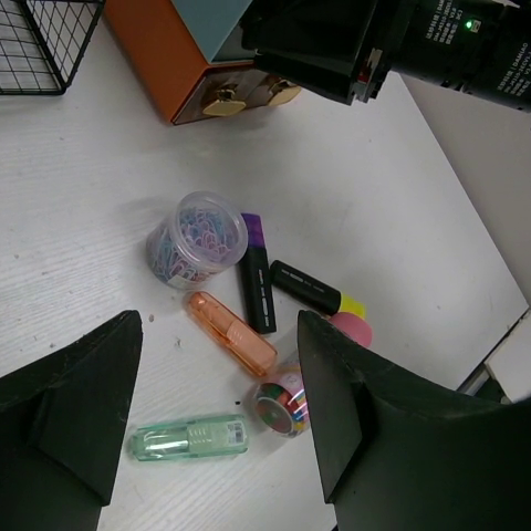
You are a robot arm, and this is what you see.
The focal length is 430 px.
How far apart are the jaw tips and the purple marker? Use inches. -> 8.6 inches.
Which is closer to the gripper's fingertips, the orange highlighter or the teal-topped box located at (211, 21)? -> The orange highlighter.
